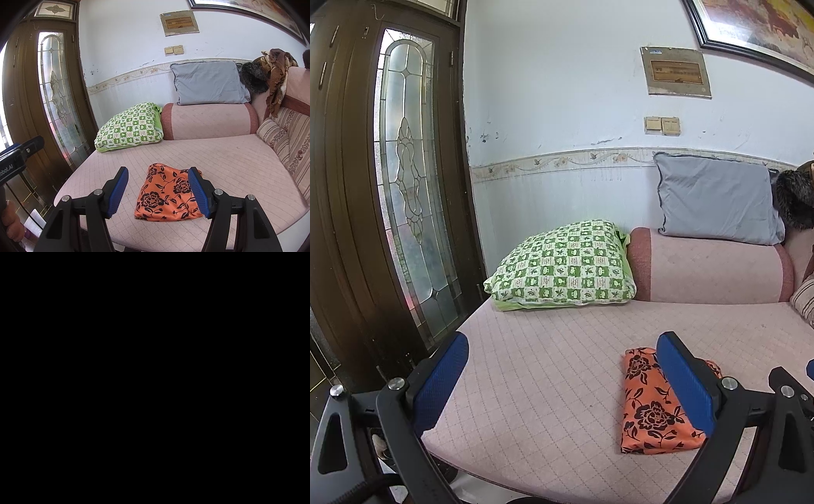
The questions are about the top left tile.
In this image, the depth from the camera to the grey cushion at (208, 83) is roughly 83 cm.
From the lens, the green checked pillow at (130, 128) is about 81 cm away.
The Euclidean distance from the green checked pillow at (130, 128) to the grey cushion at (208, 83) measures 70 cm.
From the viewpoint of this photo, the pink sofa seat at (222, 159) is 57 cm away.
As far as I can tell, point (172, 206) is 33 cm from the camera.
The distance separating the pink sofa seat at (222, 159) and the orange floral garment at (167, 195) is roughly 38 cm.
